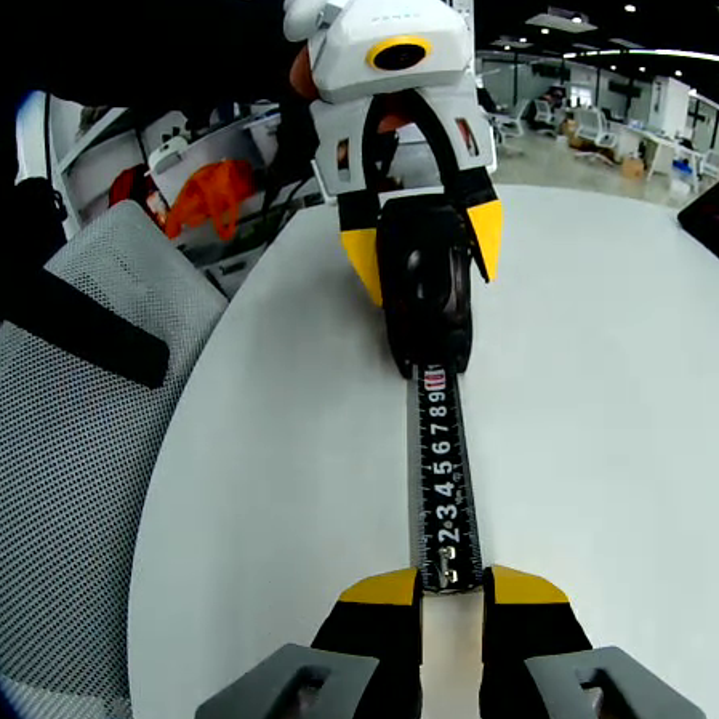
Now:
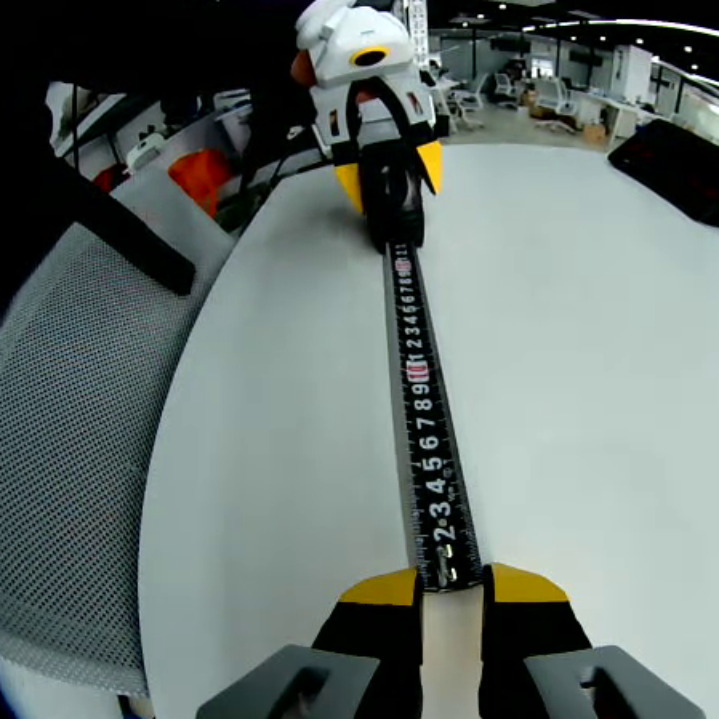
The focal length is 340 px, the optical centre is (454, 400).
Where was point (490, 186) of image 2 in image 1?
[551, 259]
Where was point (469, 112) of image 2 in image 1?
[509, 138]
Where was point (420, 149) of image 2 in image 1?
[472, 213]
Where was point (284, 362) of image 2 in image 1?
[265, 568]
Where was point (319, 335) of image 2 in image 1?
[310, 534]
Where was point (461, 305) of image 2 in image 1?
[515, 510]
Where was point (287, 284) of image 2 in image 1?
[271, 413]
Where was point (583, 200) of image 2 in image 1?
[665, 291]
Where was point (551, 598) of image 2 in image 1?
on the gripper
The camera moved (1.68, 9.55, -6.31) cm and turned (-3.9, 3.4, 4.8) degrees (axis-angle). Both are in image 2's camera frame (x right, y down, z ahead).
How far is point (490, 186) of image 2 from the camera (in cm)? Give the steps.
Same point in image 1: (551, 259)
Lens distortion: too large to triangulate
Depth ≈ 33.1 cm
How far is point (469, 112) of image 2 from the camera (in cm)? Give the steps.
Same point in image 1: (509, 138)
Lens distortion: too large to triangulate
Depth ≈ 326.7 cm
